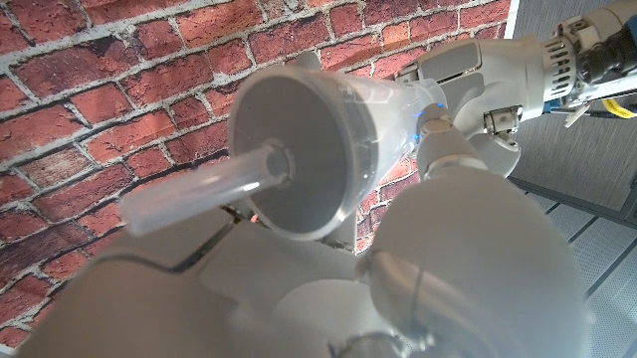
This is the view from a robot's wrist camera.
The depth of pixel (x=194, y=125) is 530 mm.
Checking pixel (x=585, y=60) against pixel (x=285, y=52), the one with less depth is pixel (x=585, y=60).
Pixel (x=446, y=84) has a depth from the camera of 189 mm.
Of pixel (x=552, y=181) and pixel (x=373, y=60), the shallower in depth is pixel (x=373, y=60).
